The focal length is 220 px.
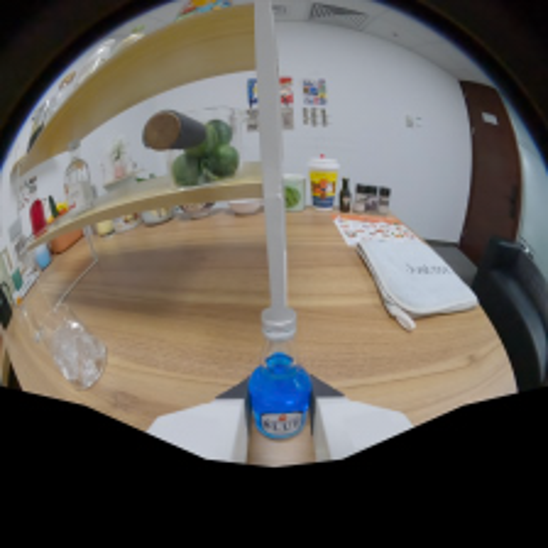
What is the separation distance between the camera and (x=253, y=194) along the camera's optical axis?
0.128 m

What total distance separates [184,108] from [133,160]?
0.694 m

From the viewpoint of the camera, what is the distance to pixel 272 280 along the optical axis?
162 mm

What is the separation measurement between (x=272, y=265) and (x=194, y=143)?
0.098 meters

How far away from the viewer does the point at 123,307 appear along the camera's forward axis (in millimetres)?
268

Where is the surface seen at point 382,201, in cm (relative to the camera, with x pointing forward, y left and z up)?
(53.5, -31.4, 21.3)

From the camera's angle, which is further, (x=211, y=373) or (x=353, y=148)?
(x=353, y=148)

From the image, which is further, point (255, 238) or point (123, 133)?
point (123, 133)

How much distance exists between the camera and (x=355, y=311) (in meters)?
0.250

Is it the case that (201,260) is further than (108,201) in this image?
Yes

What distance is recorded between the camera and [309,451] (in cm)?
12.2

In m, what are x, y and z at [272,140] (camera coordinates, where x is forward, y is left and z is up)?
(0.104, 0.001, 0.077)

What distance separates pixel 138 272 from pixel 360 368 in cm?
39.2

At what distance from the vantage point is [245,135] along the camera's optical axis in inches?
62.33

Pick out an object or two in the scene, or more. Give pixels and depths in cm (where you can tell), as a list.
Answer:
- wooden table (184, 294): 29.0 cm
- long pale tube (272, 172): 11.6 cm
- black chair (514, 307)
- folded white cloth (417, 275): 27.3 cm
- curved wooden shelf (148, 201): 13.0 cm
- printed sheet (368, 228): 46.9 cm

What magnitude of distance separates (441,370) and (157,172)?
2.381 m

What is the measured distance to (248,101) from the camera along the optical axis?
1.388 m

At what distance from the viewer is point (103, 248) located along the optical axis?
47.2cm
